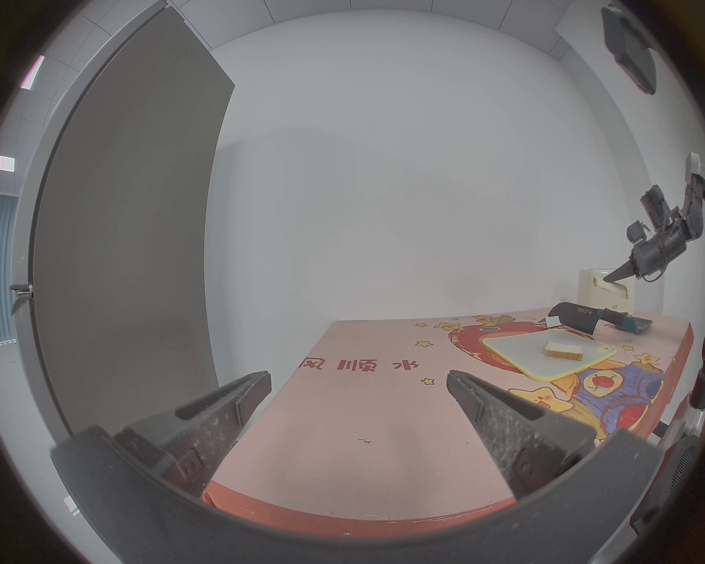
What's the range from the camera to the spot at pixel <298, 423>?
17.4 centimetres
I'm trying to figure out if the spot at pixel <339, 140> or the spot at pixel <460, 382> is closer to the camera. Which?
The spot at pixel <460, 382>
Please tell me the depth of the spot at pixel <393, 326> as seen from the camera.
55.6 centimetres
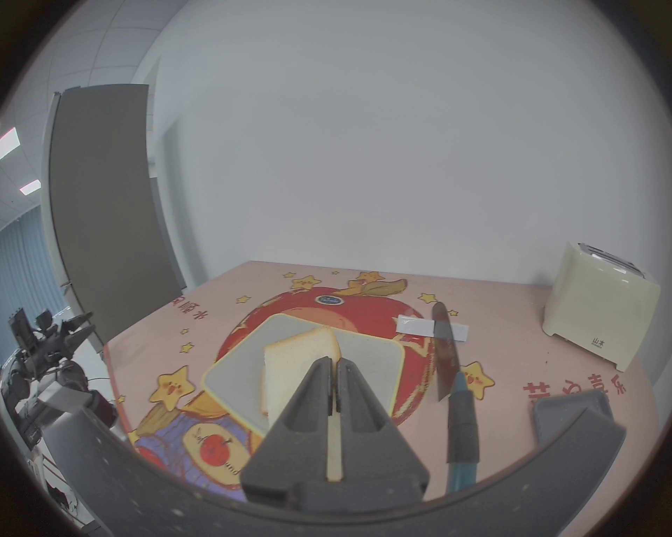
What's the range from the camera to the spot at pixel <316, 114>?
40.0 centimetres
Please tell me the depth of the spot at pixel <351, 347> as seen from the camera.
25.7 centimetres
